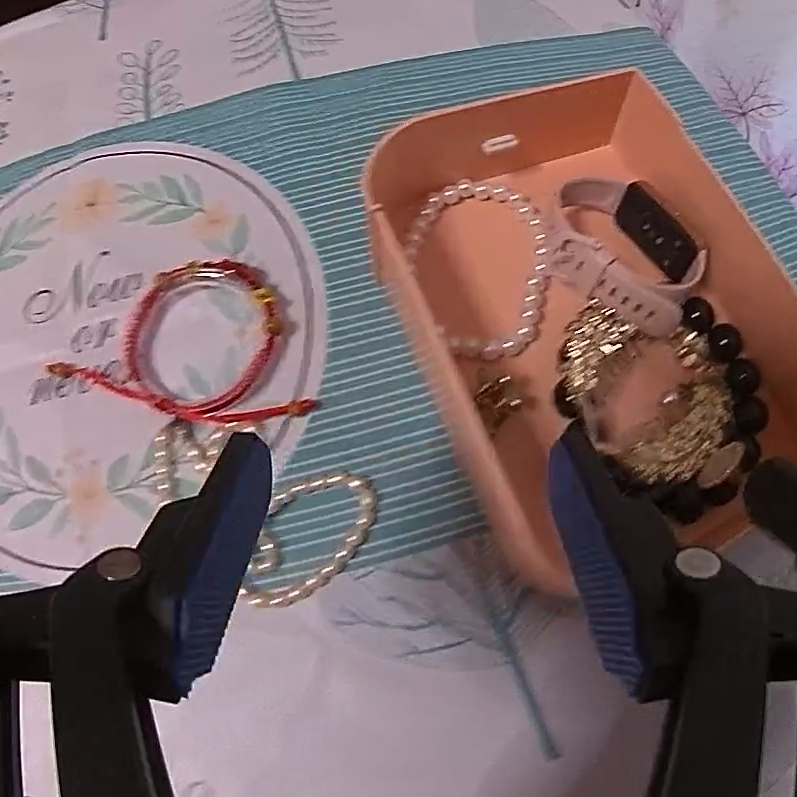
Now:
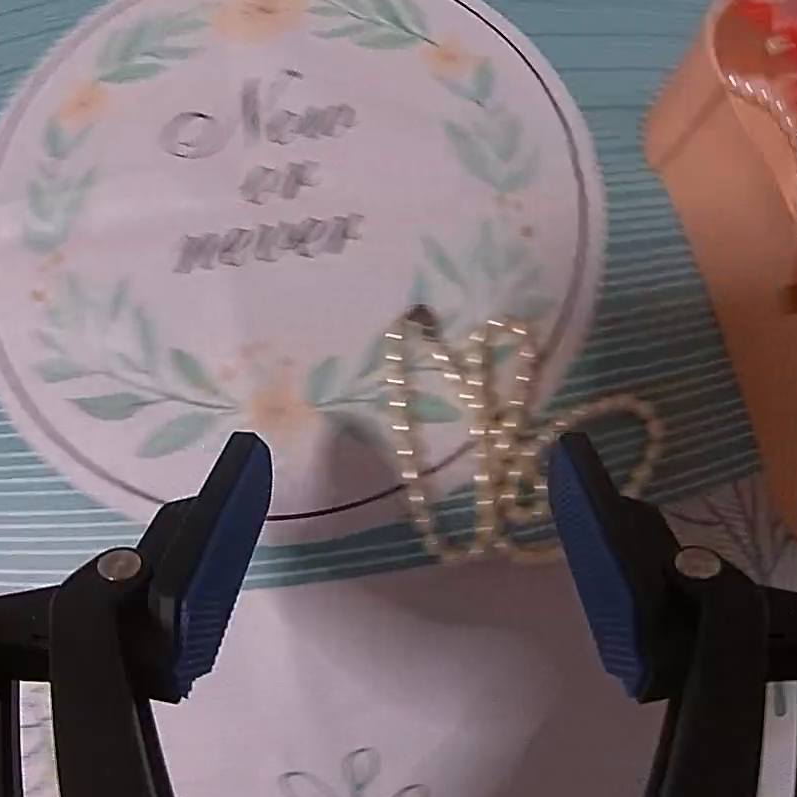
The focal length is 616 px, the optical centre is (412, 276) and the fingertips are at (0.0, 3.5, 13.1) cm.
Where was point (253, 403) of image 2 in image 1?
[74, 491]
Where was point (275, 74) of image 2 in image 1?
[94, 255]
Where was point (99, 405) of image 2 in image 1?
out of view
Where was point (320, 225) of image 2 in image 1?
[117, 364]
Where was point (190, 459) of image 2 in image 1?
[39, 530]
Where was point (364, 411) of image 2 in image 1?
[143, 494]
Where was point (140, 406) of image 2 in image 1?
[10, 495]
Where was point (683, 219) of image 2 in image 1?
[402, 321]
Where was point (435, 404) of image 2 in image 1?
[189, 487]
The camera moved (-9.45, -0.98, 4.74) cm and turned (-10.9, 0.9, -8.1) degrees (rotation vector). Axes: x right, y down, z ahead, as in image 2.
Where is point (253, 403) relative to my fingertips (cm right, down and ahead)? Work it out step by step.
In image 1: (74, 491)
Lens distortion: too large to triangulate
Depth by eye ≈ 15.5 cm
Right of the camera ≈ -4.2 cm
Down from the camera ≈ 3.3 cm
Offset = (right, down, depth) − fingertips = (-4.2, 3.3, 15.5) − (0.0, 3.5, 13.1) = (-4.2, -0.2, 2.4) cm
Between the fingers? no
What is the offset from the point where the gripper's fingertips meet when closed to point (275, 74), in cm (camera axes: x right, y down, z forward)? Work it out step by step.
In image 1: (94, 255)
Lens distortion: too large to triangulate
Depth by eye ≈ 19.0 cm
Right of the camera ≈ -4.5 cm
Down from the camera ≈ -6.6 cm
Offset = (right, down, depth) − fingertips = (-4.5, -6.6, 19.0) − (0.0, 3.5, 13.1) = (-4.5, -10.1, 5.9) cm
Between the fingers? no
